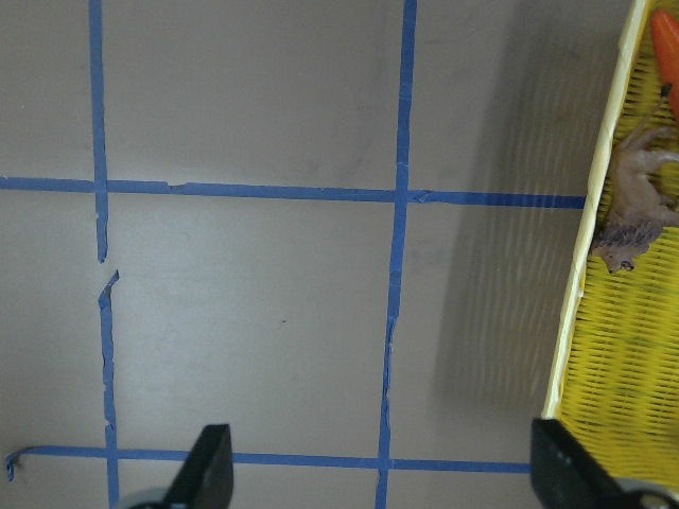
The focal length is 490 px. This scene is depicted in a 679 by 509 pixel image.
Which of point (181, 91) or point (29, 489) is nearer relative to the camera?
point (181, 91)

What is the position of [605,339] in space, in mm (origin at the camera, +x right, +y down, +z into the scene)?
(220, 70, 409)

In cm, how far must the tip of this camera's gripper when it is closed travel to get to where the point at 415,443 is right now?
30.4

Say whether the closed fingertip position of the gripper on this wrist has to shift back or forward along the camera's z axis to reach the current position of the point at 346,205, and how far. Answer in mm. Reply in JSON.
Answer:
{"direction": "forward", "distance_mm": 243}

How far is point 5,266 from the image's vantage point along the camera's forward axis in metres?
0.414

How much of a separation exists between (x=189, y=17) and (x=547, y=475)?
387 millimetres

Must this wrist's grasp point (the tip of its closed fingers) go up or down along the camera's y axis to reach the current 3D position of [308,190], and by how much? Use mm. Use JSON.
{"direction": "up", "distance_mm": 112}

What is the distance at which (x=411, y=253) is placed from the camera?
410 millimetres

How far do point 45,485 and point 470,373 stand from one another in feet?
1.310

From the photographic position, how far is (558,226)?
40.5cm

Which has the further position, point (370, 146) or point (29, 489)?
point (29, 489)

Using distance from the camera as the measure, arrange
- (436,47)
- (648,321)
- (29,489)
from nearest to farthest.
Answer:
(436,47) < (648,321) < (29,489)

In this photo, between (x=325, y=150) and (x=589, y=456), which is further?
(x=325, y=150)

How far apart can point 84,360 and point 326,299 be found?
0.218 metres

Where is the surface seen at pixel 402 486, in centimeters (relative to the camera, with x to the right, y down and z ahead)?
(5.6, 20.8, 44.6)

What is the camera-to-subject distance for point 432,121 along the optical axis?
391mm

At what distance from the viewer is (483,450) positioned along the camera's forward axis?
440 mm

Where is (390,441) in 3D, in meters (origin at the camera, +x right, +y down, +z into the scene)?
(0.045, 0.165, 0.439)

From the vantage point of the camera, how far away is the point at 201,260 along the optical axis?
16.22 inches

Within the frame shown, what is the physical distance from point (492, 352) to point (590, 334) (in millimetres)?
80

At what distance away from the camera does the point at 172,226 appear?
1.336 ft

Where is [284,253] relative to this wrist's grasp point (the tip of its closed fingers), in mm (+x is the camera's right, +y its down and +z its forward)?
(-59, -60, 250)

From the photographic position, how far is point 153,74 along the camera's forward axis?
0.387 m

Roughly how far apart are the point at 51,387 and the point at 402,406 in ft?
1.016

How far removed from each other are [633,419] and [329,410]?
26.4 centimetres

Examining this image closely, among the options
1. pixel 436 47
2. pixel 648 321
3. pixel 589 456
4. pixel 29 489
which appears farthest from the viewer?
pixel 29 489

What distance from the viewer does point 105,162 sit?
0.399m
